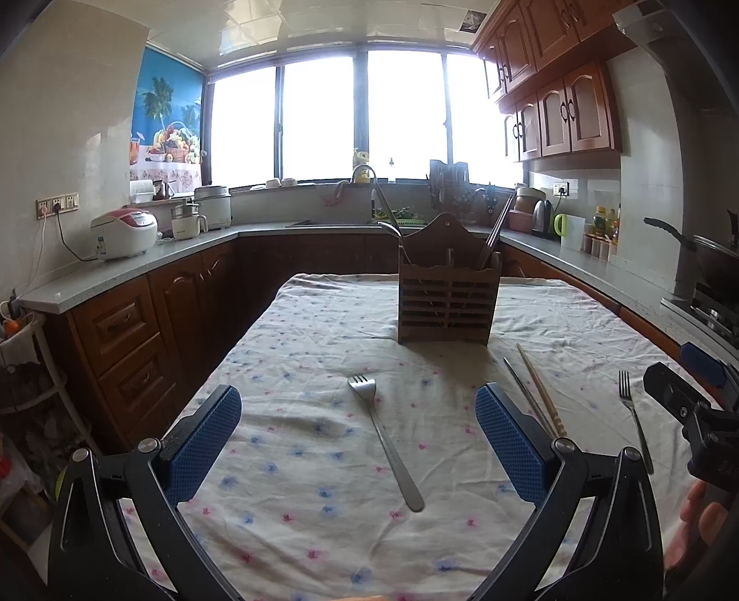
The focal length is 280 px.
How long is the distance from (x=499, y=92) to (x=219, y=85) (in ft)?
7.46

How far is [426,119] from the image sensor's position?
1792 mm

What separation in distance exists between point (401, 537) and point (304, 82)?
2570mm

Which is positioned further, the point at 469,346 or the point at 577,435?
the point at 469,346

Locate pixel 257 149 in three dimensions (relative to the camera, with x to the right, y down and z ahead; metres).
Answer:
(-0.800, -1.261, 1.989)

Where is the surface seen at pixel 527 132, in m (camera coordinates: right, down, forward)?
(1.047, -1.040, 1.274)

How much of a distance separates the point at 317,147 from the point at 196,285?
1.46 m

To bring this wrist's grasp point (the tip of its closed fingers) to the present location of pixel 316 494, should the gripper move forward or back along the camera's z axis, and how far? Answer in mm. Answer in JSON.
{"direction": "forward", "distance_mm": 51}

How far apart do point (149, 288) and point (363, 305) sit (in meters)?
0.82

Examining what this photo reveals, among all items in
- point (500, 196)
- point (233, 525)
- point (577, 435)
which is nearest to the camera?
point (233, 525)

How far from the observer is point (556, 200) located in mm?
1455

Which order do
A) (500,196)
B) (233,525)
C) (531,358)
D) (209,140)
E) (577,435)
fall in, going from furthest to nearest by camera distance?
(209,140)
(500,196)
(531,358)
(577,435)
(233,525)

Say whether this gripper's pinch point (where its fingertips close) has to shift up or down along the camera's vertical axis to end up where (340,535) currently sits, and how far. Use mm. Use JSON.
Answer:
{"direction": "down", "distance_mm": 125}

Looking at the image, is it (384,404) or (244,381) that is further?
(244,381)

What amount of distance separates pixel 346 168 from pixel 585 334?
1995 millimetres

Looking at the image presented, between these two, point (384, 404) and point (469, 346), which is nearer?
point (384, 404)

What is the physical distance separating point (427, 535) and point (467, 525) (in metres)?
0.03

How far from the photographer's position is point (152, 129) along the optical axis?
1.28 m

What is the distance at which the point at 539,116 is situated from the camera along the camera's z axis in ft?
3.52

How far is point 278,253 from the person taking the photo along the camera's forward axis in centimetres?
148.9

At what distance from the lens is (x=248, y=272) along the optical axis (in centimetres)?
154.6

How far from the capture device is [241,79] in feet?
5.75

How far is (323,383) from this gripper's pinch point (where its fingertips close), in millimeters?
203

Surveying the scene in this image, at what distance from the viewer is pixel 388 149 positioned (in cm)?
190.1

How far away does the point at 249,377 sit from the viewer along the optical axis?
0.33 metres

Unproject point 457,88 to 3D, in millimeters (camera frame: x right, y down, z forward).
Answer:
(794, -1677, 1660)

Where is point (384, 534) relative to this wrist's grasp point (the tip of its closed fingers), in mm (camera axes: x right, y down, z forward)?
(20, 125, 18)
